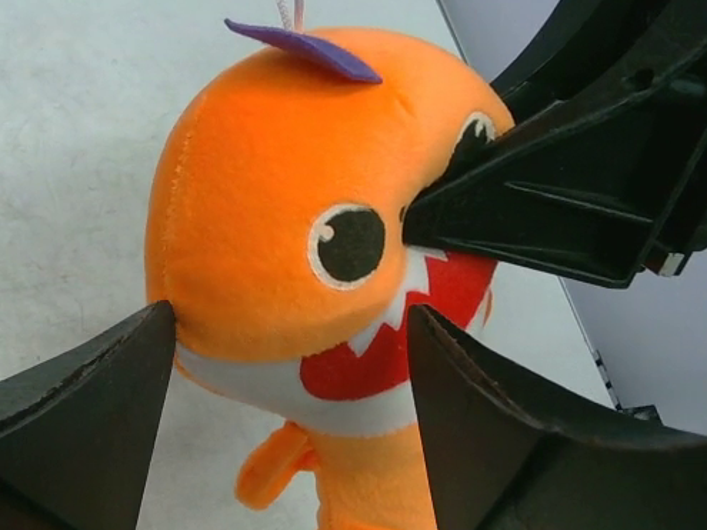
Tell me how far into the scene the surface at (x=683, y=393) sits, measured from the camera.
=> 28.2 in.
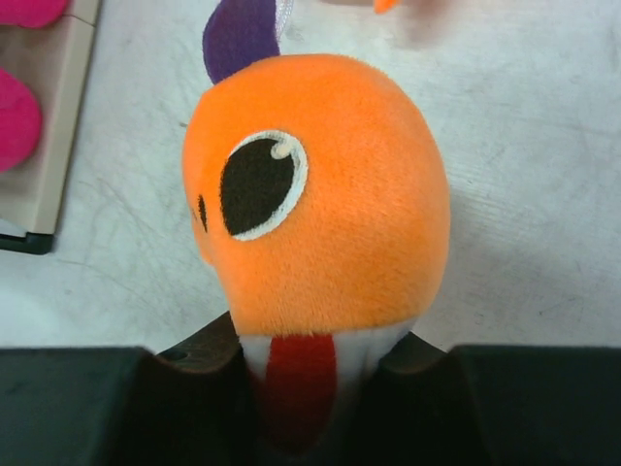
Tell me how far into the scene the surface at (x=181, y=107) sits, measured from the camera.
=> 14.0 in.
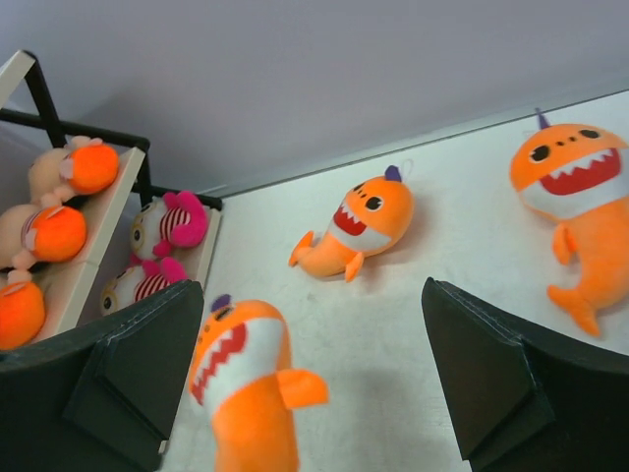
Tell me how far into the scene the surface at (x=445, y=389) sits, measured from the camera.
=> 5.0 in.
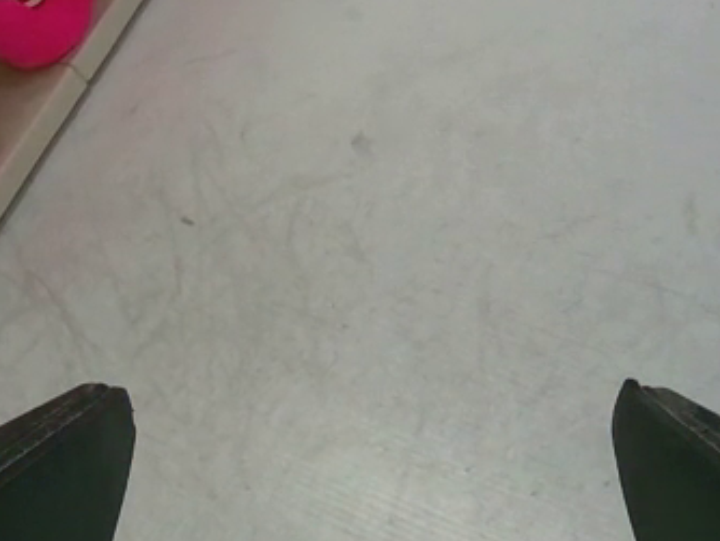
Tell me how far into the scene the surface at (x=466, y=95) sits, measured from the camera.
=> 22.2 in.
